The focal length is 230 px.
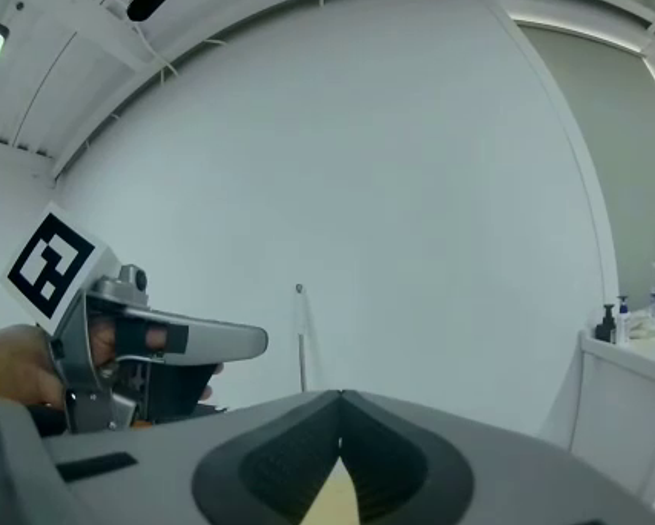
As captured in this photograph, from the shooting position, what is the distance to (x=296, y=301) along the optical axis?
841 mm

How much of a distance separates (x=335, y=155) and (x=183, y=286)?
2.920 feet

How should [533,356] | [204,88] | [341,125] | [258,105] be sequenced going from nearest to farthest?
[533,356] < [341,125] < [258,105] < [204,88]

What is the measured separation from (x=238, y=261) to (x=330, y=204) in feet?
1.430

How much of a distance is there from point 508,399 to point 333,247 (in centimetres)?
81.4

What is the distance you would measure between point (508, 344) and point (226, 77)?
5.898 ft

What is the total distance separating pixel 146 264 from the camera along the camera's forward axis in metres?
1.130

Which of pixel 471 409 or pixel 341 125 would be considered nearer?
pixel 471 409

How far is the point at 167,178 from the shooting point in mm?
1119

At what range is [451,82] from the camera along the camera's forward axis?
2.379 ft

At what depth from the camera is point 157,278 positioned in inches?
42.96

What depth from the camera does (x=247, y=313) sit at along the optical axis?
2.958ft

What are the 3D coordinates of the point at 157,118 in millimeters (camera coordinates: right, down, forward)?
(-1099, -933, 1220)

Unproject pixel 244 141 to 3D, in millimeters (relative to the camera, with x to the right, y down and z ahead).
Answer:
(-376, -544, 981)

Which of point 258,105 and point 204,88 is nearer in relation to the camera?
point 258,105

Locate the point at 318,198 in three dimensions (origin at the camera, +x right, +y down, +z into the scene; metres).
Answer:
(-0.035, -0.235, 0.851)

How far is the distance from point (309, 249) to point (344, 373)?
463 millimetres

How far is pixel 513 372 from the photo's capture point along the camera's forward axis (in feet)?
1.916

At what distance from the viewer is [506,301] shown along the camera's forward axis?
61.8 centimetres

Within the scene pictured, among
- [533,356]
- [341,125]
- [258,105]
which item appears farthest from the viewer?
[258,105]

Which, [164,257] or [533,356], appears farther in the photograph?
[164,257]

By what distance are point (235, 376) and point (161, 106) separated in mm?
1691

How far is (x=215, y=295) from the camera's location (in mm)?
956
